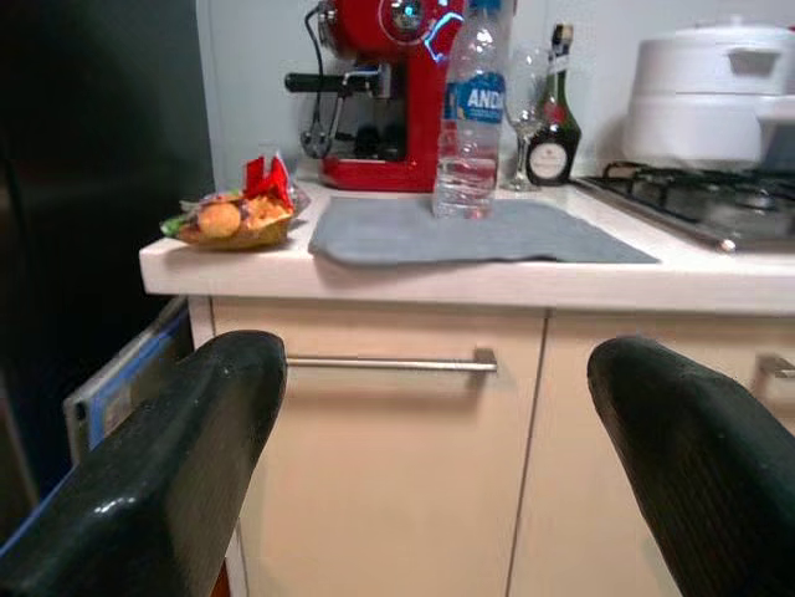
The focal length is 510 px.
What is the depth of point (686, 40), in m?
0.641
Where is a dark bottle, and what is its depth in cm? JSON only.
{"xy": [553, 146], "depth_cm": 78.1}
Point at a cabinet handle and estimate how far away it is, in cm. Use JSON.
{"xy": [485, 363], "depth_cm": 42.9}
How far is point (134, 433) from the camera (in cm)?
6.3
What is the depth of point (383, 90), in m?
0.737
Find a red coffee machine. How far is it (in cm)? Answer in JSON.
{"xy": [399, 40], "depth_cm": 63.2}
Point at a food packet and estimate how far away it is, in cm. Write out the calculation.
Pixel: (246, 218)
Edge pixels: (196, 244), (291, 186)
Size in pixels = sqrt((291 - 196)^2 + (244 - 186)^2) = 111 px
Physical size ≈ 8.3 cm
Distance from the camera = focal length * physical size / size in pixels = 510 * 8.3 / 111 = 38.1 cm
